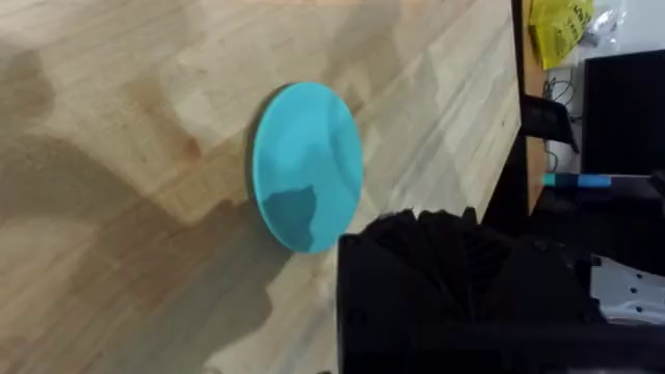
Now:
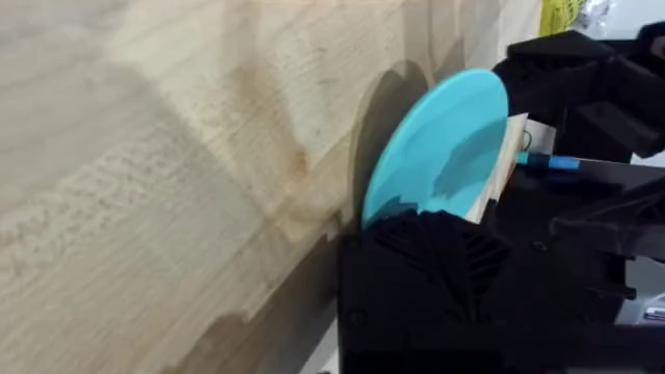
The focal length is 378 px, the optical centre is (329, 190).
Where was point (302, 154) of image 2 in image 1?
[194, 142]
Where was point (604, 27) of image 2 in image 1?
[614, 44]
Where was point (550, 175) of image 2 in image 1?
[580, 194]
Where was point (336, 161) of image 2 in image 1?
[231, 150]
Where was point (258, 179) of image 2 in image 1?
[151, 155]
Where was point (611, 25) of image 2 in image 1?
[622, 41]
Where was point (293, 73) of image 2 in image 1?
[177, 86]
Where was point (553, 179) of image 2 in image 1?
[585, 198]
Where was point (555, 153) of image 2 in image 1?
[583, 171]
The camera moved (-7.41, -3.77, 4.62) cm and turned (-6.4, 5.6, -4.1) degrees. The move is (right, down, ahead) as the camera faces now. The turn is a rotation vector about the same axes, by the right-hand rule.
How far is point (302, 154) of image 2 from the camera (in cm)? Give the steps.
Match in image 1: (194, 142)
Lens distortion: small
Without the rotation = (194, 142) rotated by (6.4, -5.6, 4.1) degrees = (153, 84)
Disparity in x = 153 - 302 = -149 px
Pixels from centre = 153 - 329 = -176 px
Depth = (focal length * move right - pixels from centre * move ahead) / disparity = (378 * (-7.41) - (-176) * 4.62) / (-149) = (-2800.98 - (-813.12)) / (-149) = -1987.86 / (-149) = 13.3 cm
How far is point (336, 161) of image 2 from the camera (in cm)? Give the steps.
Match in image 1: (231, 150)
Lens distortion: small
Without the rotation = (231, 150) rotated by (6.4, -5.6, 4.1) degrees = (193, 96)
Disparity in x = 193 - 336 = -143 px
Pixels from centre = 193 - 329 = -136 px
Depth = (focal length * move right - pixels from centre * move ahead) / disparity = (378 * (-7.41) - (-136) * 4.62) / (-143) = (-2800.98 - (-628.32)) / (-143) = -2172.66 / (-143) = 15.2 cm
